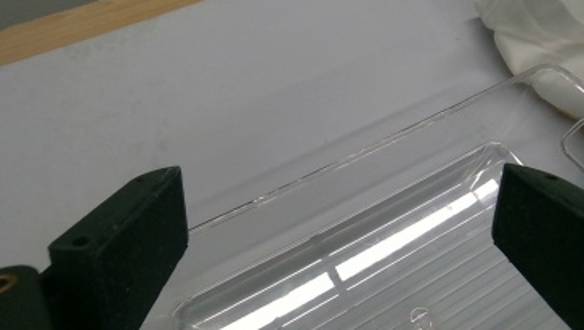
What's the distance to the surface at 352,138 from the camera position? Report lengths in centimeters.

About 26.5cm

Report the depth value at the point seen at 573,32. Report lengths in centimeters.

About 25.0cm

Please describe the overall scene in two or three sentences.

A clear, ridged plastic container rests on a pale grey or white surface, and bright light reflects from its base. Two dark gripper fingers enter the view from the left and right. A soft white item lies in the upper right corner, and a strip of wood-coloured material is visible in the upper left.

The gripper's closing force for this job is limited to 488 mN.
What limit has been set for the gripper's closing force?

The gripper's closing force is limited to 488 mN.

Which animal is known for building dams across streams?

The beaver

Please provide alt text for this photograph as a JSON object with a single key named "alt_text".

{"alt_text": "Two dark gripper fingers above a clear plastic tray on a pale surface, with white material in the upper right corner."}

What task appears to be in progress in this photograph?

The gripper appears to be positioned over a clear plastic tray, although the exact task cannot be determined.

